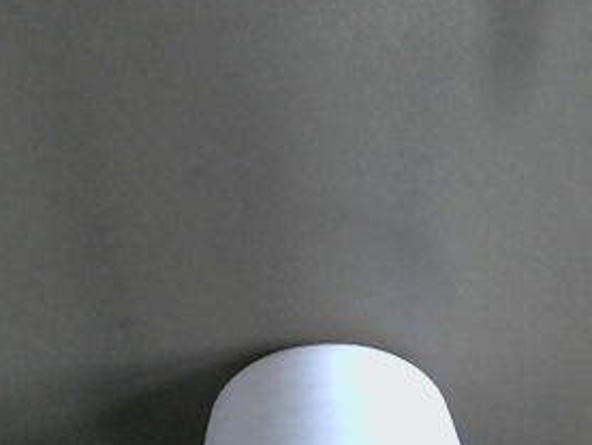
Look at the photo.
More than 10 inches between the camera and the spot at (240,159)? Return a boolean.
false
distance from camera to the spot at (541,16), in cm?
Close to 17.4 centimetres.
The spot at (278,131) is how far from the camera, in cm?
The spot at (278,131) sits about 19.0 centimetres away.
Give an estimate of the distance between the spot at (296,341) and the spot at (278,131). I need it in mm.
Estimated: 63 millimetres.
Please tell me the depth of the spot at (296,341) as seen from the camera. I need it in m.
Estimated at 0.233 metres.
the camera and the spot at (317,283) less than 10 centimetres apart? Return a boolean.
false
